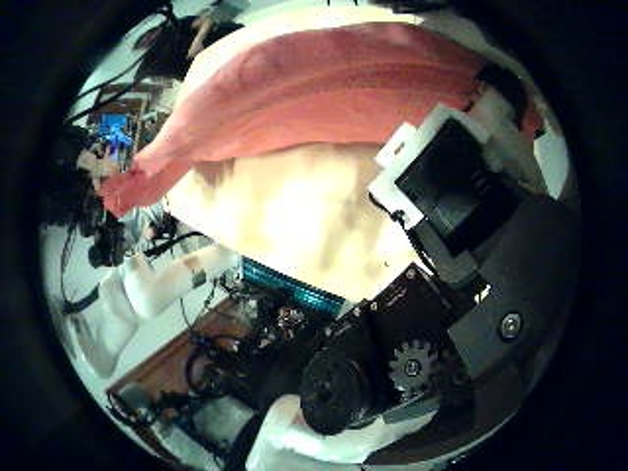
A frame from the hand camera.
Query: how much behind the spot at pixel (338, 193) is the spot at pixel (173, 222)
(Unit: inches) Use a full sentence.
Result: From the camera, the spot at pixel (173, 222) is more distant than the spot at pixel (338, 193) by 31.7 inches.
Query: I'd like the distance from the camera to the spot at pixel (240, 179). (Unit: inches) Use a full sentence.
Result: The distance from the camera to the spot at pixel (240, 179) is 12.1 inches.
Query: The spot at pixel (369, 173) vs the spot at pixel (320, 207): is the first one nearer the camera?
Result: Yes.
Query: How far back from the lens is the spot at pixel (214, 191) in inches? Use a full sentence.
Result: The depth at the spot at pixel (214, 191) is 13.6 inches.
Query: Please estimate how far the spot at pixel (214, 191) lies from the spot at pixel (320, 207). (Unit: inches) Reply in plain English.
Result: Straight-line distance, the spot at pixel (214, 191) to the spot at pixel (320, 207): 11.5 inches.
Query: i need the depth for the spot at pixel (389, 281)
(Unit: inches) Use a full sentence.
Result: The z-distance from the camera to the spot at pixel (389, 281) is 9.8 inches.
